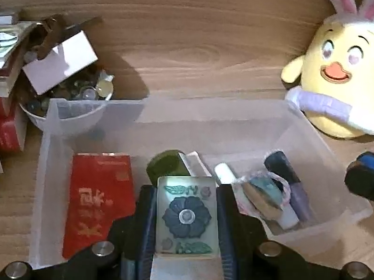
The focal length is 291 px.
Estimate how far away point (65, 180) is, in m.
0.23
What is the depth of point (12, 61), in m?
0.24
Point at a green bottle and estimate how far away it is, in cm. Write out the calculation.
Pixel: (164, 163)
Edges: (146, 173), (182, 161)
Size in the image = √((182 - 146)² + (173 - 161)²) = 38 px
Real size ≈ 3.4 cm
Distance from the camera = focal length × real size / size in the image = 291 × 3.4 / 38 = 26.0 cm
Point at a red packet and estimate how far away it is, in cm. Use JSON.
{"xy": [95, 202], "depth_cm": 21.9}
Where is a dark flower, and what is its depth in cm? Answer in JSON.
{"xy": [186, 216], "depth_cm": 11.7}
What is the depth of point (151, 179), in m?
0.25
